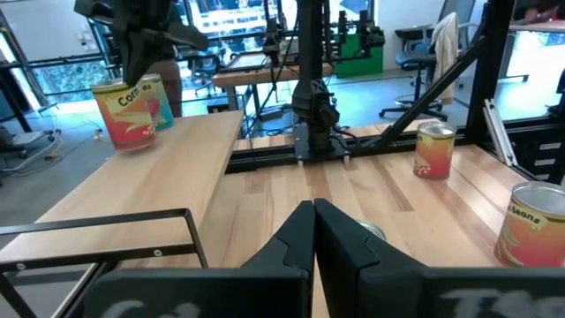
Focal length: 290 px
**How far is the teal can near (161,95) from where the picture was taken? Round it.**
About 20 inches

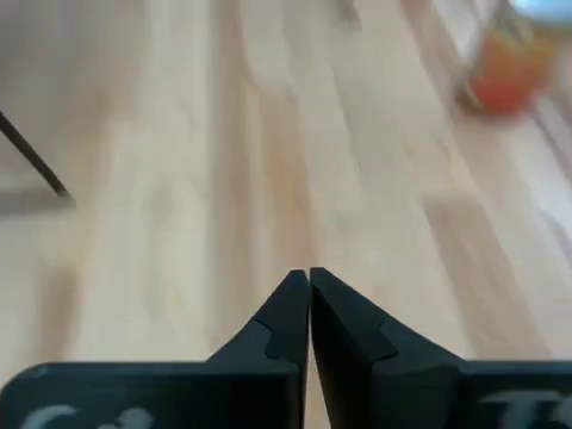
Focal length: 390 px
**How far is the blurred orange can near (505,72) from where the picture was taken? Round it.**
About 12 inches

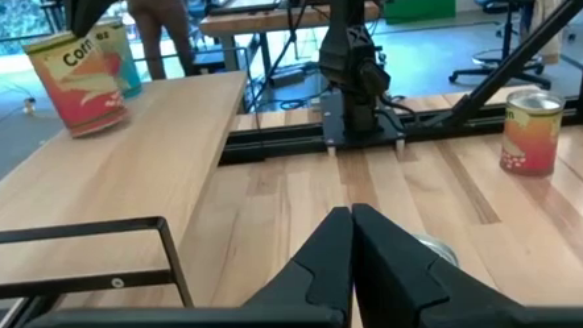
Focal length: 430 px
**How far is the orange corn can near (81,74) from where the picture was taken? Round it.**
About 17 inches

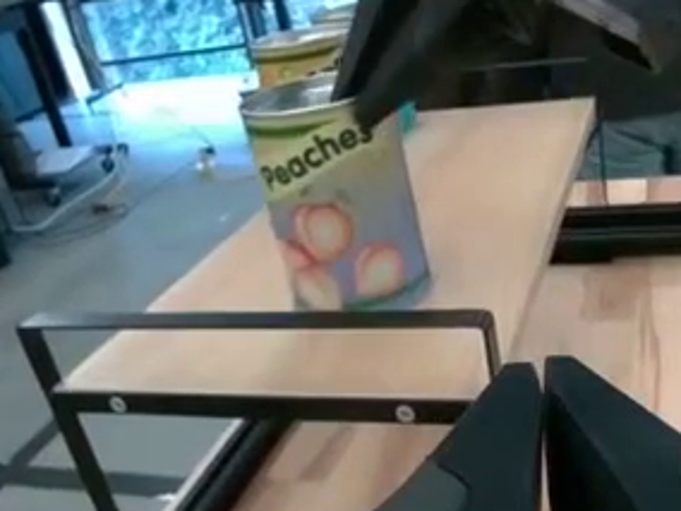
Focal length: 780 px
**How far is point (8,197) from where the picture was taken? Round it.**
About 141 inches

